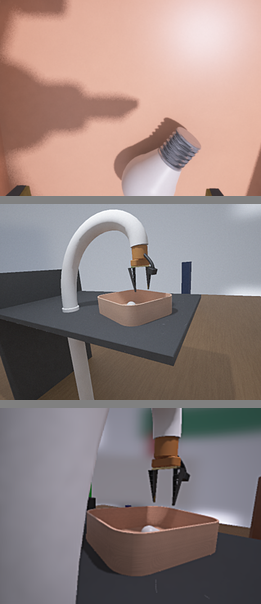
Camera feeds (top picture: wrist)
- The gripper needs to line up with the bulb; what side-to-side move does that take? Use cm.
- About 2.4 centimeters to the right.
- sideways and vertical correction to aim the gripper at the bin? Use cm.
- 0.7 centimeters to the right and 1.4 centimeters up.
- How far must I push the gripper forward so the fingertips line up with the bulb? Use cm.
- Still 6.9 centimeters.
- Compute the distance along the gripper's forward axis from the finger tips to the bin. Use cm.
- Looks like 10.7 centimeters.
